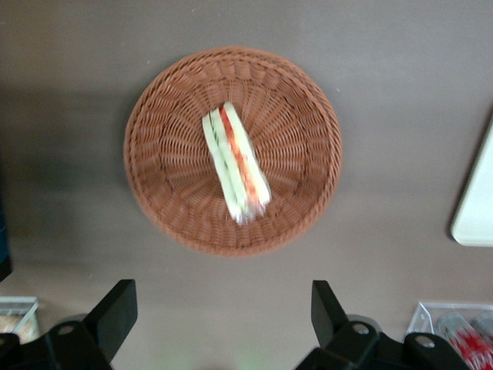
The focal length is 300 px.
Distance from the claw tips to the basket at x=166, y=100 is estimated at 301 mm.
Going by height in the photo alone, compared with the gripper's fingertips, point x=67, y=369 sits lower.
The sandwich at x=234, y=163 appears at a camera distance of 365 mm.
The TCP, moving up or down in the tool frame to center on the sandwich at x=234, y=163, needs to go 50 mm up.
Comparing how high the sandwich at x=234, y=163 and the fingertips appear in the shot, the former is higher.
